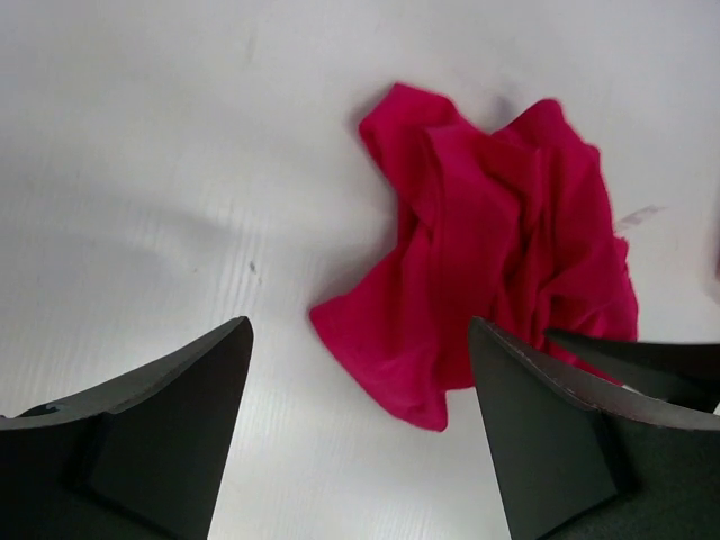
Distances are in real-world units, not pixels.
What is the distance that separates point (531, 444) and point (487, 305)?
21.2 cm

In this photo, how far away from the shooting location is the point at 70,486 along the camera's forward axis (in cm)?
6.1

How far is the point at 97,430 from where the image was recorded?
66 mm

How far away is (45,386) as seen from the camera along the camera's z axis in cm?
21.4

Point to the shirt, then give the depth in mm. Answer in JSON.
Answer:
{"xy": [495, 259], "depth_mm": 294}

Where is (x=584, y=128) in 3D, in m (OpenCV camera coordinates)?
(0.207, -0.138, 0.408)

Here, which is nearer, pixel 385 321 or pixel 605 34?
pixel 385 321

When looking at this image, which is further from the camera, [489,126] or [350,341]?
[489,126]

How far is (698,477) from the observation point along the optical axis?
0.169 feet

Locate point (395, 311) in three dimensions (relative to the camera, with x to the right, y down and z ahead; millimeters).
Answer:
(21, 22, 282)

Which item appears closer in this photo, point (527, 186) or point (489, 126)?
point (527, 186)

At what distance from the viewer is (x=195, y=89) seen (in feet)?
0.756

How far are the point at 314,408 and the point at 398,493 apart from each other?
11.3 cm

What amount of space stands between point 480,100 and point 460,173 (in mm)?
103

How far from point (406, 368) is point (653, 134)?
40.3 cm

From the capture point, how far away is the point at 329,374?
296 millimetres

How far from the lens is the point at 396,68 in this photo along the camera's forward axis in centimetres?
29.3

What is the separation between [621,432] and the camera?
6.3 centimetres
